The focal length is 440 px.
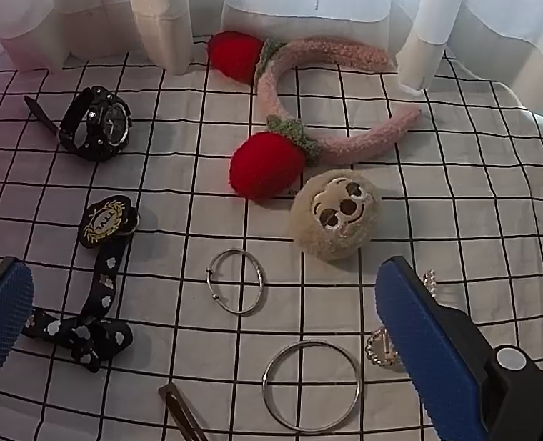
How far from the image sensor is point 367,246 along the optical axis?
0.363 m

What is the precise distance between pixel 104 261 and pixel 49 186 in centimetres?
10.3

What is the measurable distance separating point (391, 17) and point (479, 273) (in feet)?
0.841

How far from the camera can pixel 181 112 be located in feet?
1.354

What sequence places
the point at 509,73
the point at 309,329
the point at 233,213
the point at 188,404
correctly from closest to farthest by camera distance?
the point at 188,404 → the point at 309,329 → the point at 233,213 → the point at 509,73

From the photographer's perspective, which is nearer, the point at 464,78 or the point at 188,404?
the point at 188,404

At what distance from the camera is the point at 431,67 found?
40.9 centimetres

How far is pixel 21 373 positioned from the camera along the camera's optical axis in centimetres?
29.4

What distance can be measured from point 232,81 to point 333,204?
0.188m

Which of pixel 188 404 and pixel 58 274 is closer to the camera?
pixel 188 404

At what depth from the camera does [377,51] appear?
0.436m

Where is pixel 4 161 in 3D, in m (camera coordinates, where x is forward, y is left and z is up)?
(0.379, 0.266, 0.052)

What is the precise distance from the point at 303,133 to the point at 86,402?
0.920ft

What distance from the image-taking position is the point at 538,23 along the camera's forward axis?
1.189 ft

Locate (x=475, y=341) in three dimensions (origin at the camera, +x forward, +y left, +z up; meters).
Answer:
(0.083, -0.043, -0.026)

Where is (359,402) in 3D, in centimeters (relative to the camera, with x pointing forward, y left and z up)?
(30.8, -6.9, -13.7)

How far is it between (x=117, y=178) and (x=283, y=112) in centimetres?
16.1

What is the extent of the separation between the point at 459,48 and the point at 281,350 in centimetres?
38.4

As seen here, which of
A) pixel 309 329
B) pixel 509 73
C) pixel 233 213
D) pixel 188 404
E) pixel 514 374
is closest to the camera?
pixel 514 374

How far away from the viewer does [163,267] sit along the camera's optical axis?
13.59 inches

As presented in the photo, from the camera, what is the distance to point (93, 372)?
29.9 cm

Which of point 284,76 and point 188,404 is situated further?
point 284,76

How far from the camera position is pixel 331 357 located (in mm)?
323
